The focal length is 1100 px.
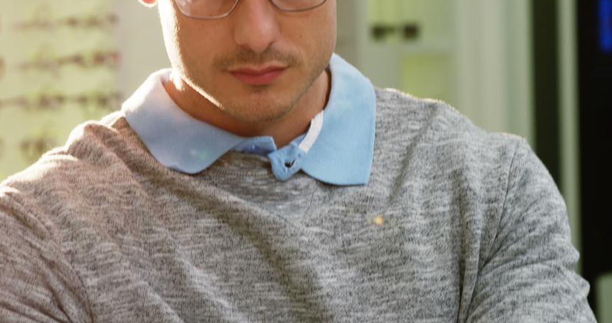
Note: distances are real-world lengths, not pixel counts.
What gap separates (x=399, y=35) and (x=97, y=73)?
1.05 metres

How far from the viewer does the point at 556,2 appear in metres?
3.79

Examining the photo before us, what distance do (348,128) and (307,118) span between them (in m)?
0.06

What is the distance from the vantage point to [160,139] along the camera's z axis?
1359 mm

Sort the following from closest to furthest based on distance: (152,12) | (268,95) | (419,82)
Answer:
(268,95), (152,12), (419,82)

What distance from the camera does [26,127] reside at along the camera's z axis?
3.46 meters

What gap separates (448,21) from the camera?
3.92 meters

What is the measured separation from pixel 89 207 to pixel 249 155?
21cm

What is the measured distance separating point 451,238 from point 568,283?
0.15 meters

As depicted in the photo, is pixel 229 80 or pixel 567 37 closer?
pixel 229 80

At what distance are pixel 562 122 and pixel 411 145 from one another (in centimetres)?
252

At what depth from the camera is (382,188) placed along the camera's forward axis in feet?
4.52

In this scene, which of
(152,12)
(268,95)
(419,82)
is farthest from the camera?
(419,82)

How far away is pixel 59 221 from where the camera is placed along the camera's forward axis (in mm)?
1272

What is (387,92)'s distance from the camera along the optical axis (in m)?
1.53

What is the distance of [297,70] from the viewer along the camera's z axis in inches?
51.8

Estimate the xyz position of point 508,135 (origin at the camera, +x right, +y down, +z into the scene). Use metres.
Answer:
(0.27, -0.04, 1.49)

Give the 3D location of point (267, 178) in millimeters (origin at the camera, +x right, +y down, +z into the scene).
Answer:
(-48, 21, 1359)

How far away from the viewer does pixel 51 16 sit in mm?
3514

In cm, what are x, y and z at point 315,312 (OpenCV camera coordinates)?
(1, 18, 129)

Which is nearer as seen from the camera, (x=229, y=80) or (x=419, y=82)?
(x=229, y=80)

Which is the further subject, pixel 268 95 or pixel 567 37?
pixel 567 37

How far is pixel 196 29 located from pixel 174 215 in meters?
0.22
